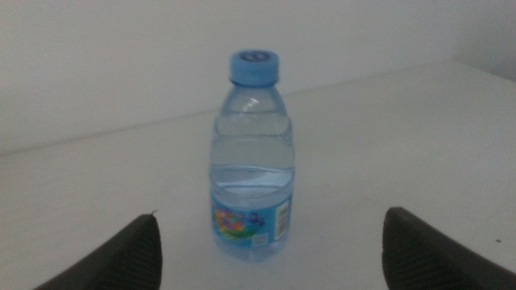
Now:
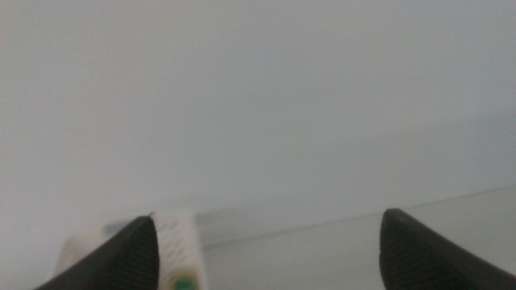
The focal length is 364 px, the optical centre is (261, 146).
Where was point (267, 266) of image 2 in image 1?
[60, 177]
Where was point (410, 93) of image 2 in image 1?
out of view
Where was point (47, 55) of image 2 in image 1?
out of view
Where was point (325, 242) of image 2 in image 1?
[160, 139]
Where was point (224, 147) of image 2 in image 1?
out of view
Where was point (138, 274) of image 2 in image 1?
on the gripper
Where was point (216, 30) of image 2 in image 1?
out of view
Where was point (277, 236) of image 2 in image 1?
[88, 138]
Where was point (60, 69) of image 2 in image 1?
out of view
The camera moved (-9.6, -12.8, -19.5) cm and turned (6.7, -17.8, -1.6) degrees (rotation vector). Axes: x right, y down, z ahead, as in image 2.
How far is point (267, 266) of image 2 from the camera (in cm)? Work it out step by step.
Same point in image 1: (60, 177)
Lens distortion: small
With the camera's turn undone = (60, 177) rotated by (-6.7, 17.8, 1.6) degrees = (187, 211)
Parallax in x = 187 - 267 = -80 px
Pixels from centre = 187 - 261 = -74 px
Depth = (focal length * move right - pixels from centre * move ahead) / parallax = (364 * (-9.6) - (-74) * (-19.5)) / (-80) = (-3494.4 - 1443) / (-80) = -4937.4 / (-80) = 61.7 cm
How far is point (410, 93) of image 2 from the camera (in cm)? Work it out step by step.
Same point in image 1: out of view, so can't triangulate
Estimated depth ≈ 62.0 cm
